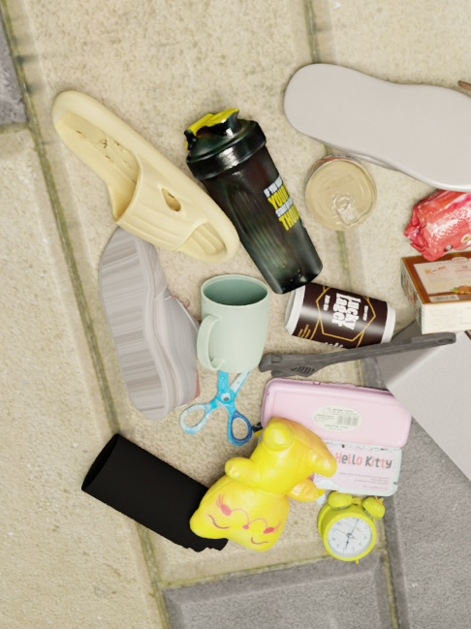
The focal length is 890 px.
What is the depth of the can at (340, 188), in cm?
107.2
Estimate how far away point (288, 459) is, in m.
1.22
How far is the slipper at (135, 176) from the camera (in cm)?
101.2
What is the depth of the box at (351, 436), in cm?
119.3
